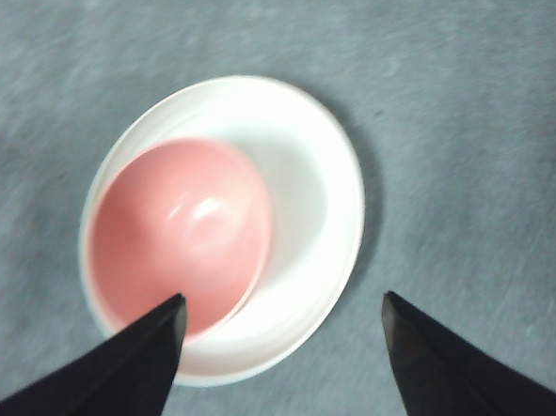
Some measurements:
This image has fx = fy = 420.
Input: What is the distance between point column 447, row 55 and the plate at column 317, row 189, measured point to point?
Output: about 128 millimeters
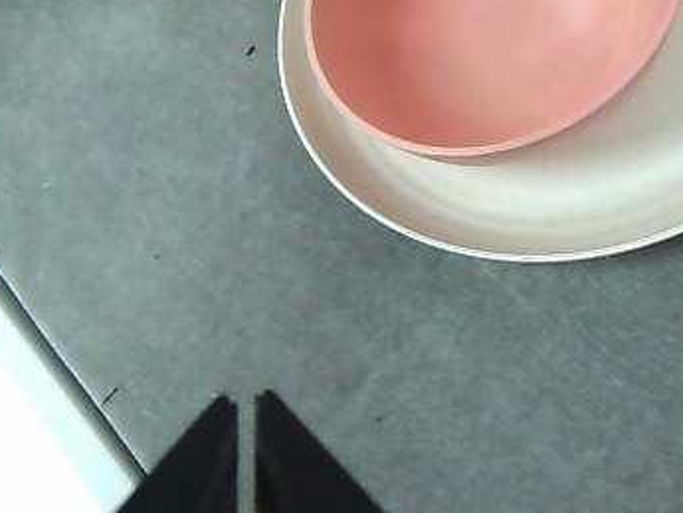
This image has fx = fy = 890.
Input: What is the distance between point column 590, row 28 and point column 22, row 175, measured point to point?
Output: about 258 millimeters
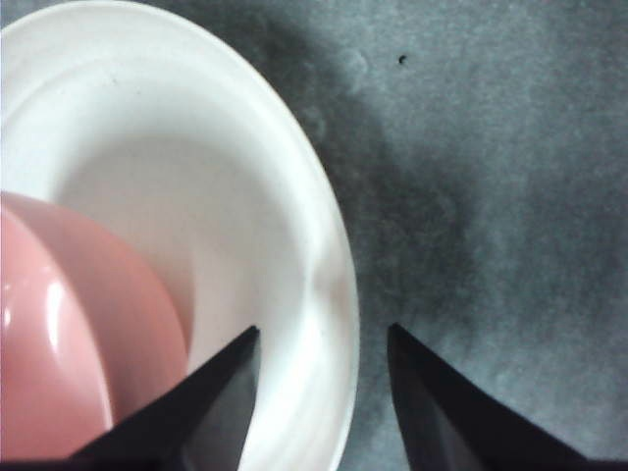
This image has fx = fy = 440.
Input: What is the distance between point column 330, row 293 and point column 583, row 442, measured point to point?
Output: about 80 millimeters
